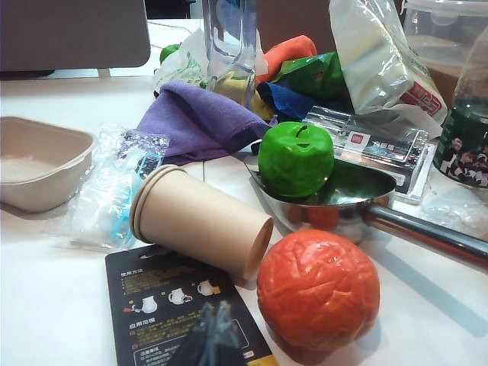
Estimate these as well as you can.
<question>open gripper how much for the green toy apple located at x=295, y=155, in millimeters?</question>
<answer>76 mm</answer>
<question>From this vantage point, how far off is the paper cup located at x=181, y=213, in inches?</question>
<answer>10.4 in</answer>
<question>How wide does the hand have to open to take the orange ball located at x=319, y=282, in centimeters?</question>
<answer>7.3 cm</answer>
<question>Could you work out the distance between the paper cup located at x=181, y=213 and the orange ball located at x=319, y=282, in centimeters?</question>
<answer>11.8 cm</answer>
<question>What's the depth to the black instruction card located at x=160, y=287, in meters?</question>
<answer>0.268 m</answer>
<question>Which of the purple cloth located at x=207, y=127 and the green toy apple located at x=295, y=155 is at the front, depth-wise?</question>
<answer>The green toy apple</answer>
